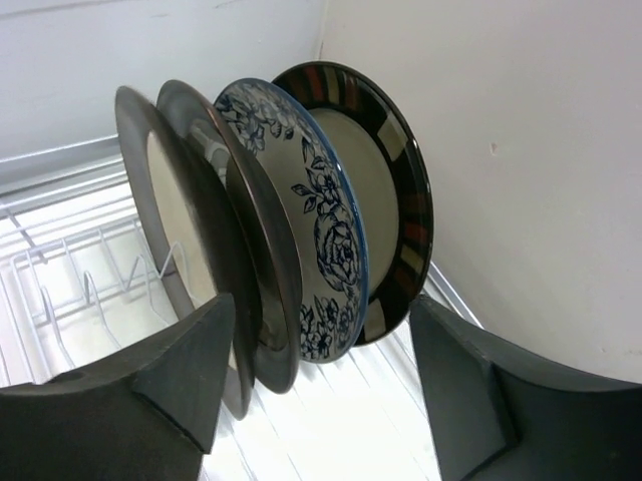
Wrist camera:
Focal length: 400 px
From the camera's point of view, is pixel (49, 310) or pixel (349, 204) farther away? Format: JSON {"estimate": "pixel (49, 310)"}
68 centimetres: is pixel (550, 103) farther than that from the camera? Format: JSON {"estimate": false}
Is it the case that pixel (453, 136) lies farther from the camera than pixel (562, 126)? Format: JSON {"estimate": true}
